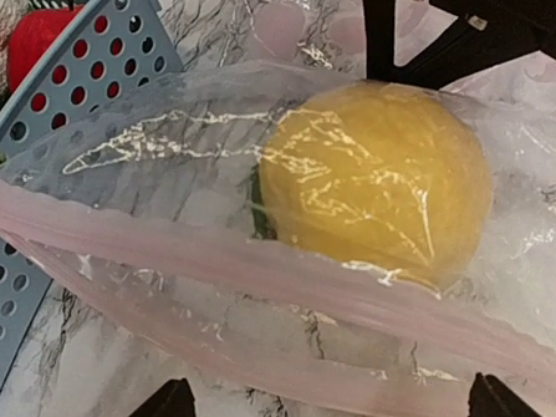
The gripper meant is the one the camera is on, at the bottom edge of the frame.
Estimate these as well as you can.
**Question:** How far must the fingertips go to be at the lemon at (376, 178)?
[a] 158 millimetres
[b] 59 millimetres
[c] 96 millimetres
**Answer:** [b] 59 millimetres

**Question:** Give me the fingertip distance to the bag at (149, 206).
[a] 594 millimetres
[b] 139 millimetres
[c] 287 millimetres
**Answer:** [b] 139 millimetres

